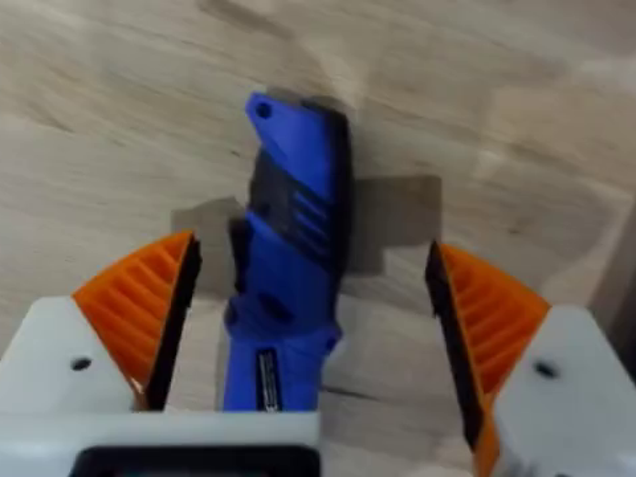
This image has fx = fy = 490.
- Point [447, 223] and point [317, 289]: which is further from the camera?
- point [447, 223]
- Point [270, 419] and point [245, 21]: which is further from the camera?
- point [245, 21]
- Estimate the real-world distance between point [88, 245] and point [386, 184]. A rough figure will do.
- ~155 mm
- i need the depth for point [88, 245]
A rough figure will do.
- ~247 mm
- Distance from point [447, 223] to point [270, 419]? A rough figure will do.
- ~165 mm
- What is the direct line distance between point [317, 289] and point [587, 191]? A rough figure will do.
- ~152 mm
